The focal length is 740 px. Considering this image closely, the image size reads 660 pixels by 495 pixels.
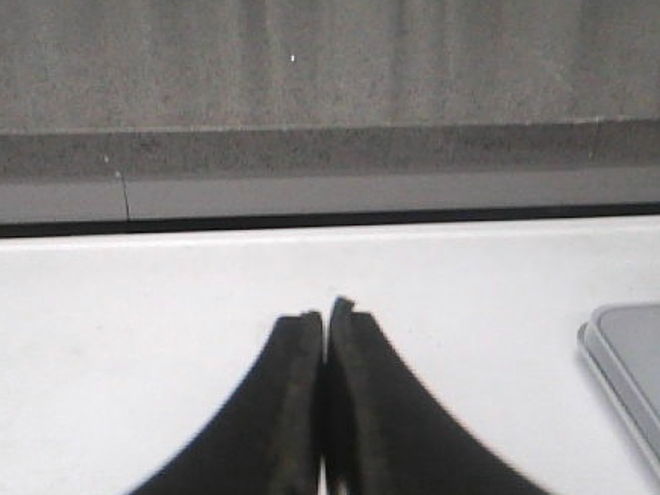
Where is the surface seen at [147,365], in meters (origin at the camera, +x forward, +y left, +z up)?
(0.480, 0.116, -0.075)

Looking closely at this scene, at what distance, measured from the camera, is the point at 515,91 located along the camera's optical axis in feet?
2.034

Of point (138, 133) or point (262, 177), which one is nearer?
point (138, 133)

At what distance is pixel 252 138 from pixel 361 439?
1.605 ft

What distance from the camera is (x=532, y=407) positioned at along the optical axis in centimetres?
45.5

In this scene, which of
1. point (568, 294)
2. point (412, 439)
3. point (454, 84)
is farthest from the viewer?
point (454, 84)

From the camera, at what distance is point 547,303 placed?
0.539 meters

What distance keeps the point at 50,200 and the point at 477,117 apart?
13.43 inches

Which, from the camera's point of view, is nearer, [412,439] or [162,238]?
[412,439]

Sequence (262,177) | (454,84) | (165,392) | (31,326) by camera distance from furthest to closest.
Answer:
(454,84) → (262,177) → (31,326) → (165,392)

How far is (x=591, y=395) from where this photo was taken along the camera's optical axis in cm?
46.5

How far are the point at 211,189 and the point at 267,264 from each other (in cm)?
7.7

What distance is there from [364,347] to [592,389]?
1.311 ft

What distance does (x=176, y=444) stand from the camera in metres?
0.428

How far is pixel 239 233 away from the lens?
60.6 centimetres

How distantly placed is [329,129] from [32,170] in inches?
8.94

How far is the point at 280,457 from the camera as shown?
0.078 metres

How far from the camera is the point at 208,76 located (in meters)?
0.640

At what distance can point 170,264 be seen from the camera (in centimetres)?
57.0

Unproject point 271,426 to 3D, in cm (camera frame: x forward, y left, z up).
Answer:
(8.5, 0.7, -2.0)

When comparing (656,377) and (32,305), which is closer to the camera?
(656,377)

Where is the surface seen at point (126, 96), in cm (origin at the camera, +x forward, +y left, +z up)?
(59.8, 16.6, 12.3)

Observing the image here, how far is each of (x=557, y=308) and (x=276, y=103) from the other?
0.265 meters
